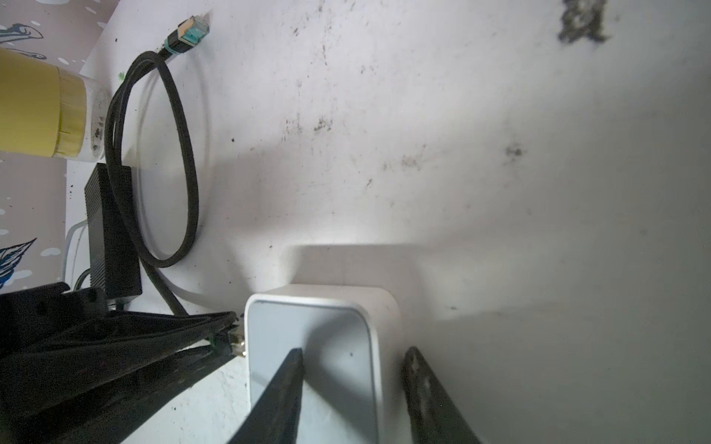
The distance from the camera to the point at 156,134 comes out to 246 millimetres.
The camera sees the point at 404,88 at a depth of 100 millimetres.
Of the point at 260,373 and the point at 151,221, the one farther from the camera is the point at 151,221.
The estimated depth of the point at 395,412 from the camera is 87 millimetres.
From the viewpoint of this photo, the point at 639,285 is 64 millimetres away.
The distance between the lens and the point at 183,237 is 207 millimetres.
The distance separating the point at 395,412 and the point at 183,237 is roughly 203 millimetres.
